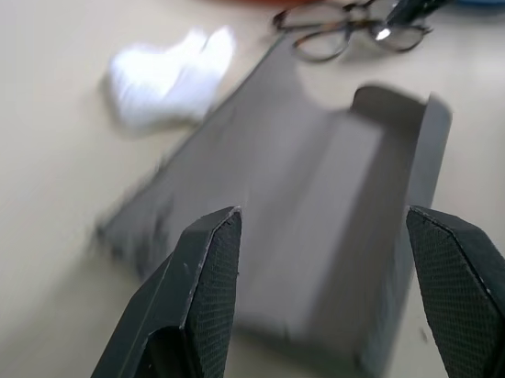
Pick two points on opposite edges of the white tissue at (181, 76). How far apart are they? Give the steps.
True size ~ 7.3 cm
Opposite edges: (110, 84), (224, 72)
Size in pixels = sqrt((224 - 110)**2 + (84 - 72)**2) = 115 px
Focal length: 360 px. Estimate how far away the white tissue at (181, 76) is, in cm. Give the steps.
Distance = focal length * true size / size in pixels = 360 * 7.3 / 115 = 22.9 cm
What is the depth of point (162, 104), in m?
0.217
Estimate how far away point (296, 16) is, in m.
0.303
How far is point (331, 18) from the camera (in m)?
0.304
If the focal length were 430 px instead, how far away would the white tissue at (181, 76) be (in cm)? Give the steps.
Distance = focal length * true size / size in pixels = 430 * 7.3 / 115 = 27.3 cm
